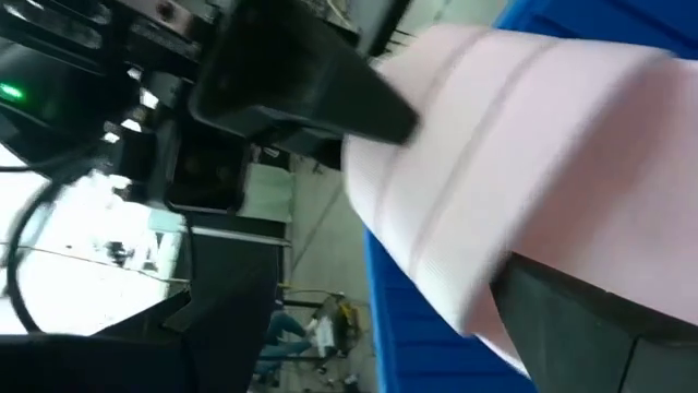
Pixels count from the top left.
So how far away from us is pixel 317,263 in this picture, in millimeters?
The camera is 4095 mm from pixel 317,263.
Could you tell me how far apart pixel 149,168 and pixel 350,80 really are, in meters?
0.102 m or so.
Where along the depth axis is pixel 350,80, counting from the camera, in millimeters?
About 110 mm from the camera.
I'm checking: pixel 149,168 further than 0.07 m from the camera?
yes
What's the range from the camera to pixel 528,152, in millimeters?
That's 83 mm.
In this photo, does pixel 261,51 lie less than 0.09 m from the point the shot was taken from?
no
